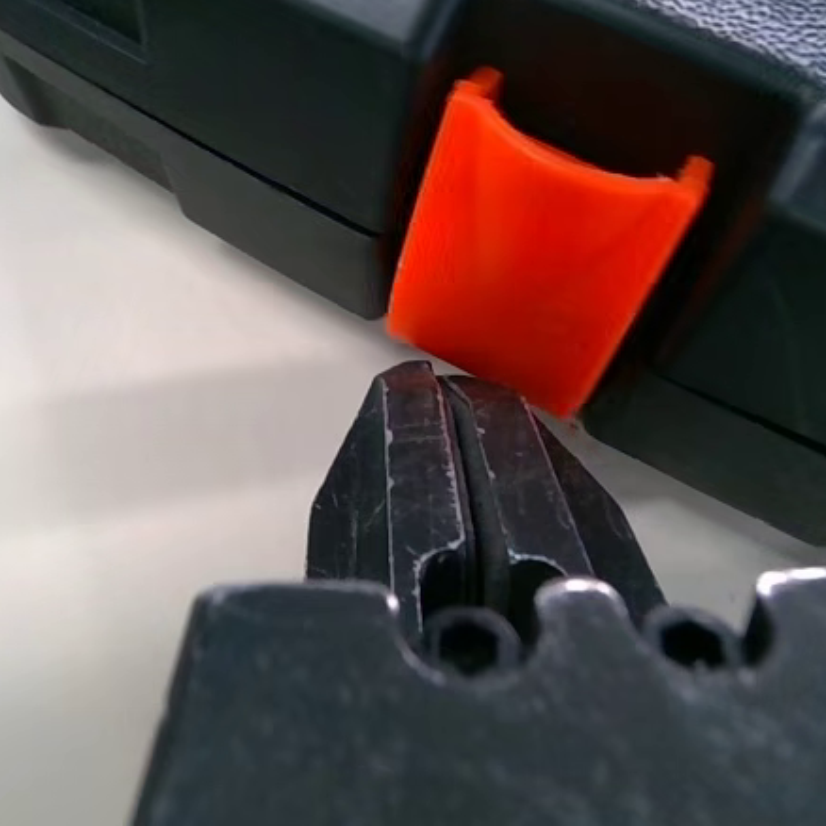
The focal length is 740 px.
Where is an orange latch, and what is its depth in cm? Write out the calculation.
Location: (540, 264)
Opposite edges: (416, 197), (650, 295)
Span in pixels = √((650 - 416)² + (295 - 197)²) = 254 px
True span ≈ 2.7 cm
Distance from the camera = focal length × true span / span in pixels = 740 × 2.7 / 254 = 7.9 cm
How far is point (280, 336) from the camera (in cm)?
12.4
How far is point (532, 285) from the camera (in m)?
0.081
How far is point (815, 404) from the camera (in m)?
0.075
